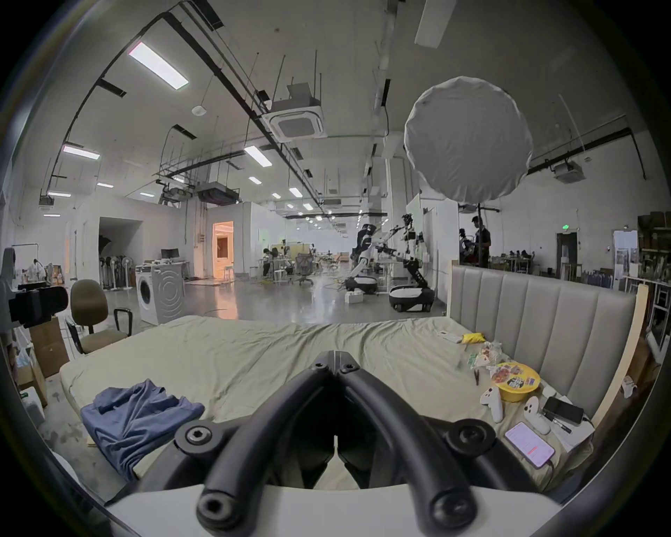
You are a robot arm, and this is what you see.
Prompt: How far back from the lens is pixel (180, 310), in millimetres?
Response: Pixel (180, 310) sits about 2320mm away.

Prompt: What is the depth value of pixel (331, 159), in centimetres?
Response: I'd estimate 749.2cm.

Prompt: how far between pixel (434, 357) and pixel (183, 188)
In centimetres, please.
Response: Approximately 889.5cm.

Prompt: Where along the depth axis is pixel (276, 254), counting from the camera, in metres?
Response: Somewhere near 6.653m.

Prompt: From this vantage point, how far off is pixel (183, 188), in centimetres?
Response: Roughly 583.4cm.

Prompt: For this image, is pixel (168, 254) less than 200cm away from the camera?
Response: Nope.

